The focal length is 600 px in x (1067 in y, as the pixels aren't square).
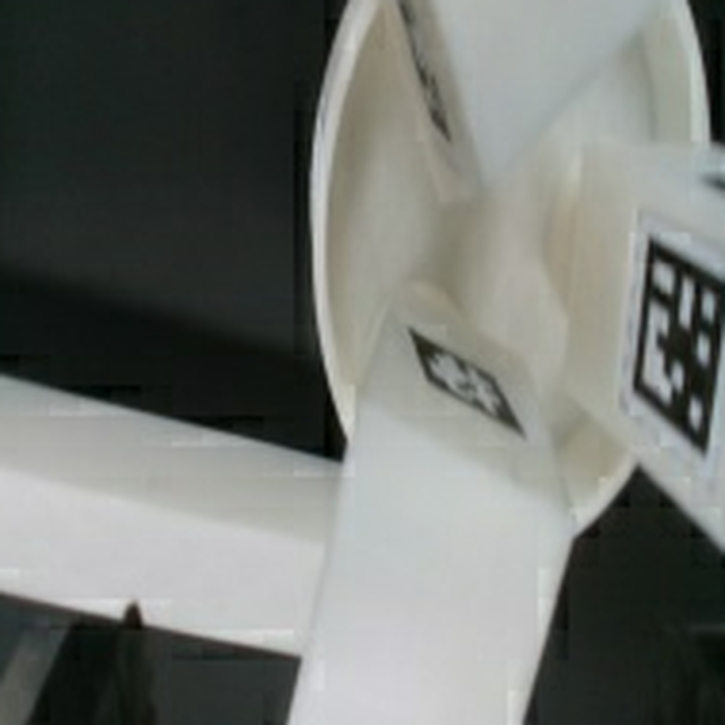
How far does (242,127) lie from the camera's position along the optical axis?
167mm

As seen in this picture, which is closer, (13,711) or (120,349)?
(13,711)

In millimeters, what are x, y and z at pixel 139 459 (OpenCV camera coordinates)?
(-60, 15, 163)

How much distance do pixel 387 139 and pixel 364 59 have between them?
0.017 meters

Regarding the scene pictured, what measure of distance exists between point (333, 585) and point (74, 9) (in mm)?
121

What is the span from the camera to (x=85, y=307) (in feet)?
0.566

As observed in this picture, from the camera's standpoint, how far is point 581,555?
208mm

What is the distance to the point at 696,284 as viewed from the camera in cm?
11.9

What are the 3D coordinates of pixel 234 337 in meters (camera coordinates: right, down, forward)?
(-0.038, -0.004, 0.179)

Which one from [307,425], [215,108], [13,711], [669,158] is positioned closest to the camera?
[13,711]

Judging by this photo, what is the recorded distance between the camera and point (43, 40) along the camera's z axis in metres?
0.157

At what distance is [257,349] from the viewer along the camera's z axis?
180mm

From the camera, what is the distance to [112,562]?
15.5cm

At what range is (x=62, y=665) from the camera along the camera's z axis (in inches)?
2.81

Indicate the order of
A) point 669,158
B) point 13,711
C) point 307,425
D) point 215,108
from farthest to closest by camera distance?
point 307,425, point 215,108, point 669,158, point 13,711

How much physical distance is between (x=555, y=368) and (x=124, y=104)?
13.0 cm

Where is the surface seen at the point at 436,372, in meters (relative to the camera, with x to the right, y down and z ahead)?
(0.014, 0.001, 0.113)

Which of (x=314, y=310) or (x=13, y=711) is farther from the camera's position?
(x=314, y=310)

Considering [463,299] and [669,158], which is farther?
[463,299]

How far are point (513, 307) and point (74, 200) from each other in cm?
12.5

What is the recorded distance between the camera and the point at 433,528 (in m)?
0.088

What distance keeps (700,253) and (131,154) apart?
13.9 cm

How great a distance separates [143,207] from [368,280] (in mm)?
64
